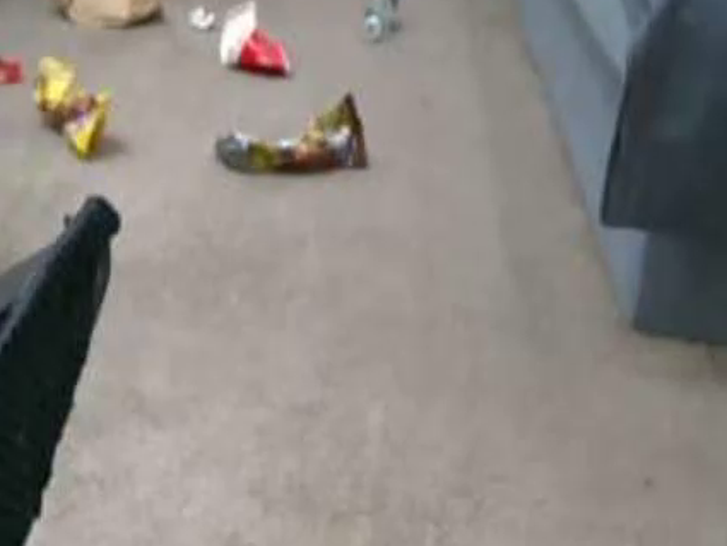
What is the distance between the camera and the point at [60, 55]? 1.38 meters.
The point at [199, 158] or the point at [467, 79], which one's closer? The point at [199, 158].
Work out which of the point at [461, 84] and the point at [568, 218] is closer to the camera. The point at [568, 218].
the depth at the point at [438, 344]? 0.79 meters.
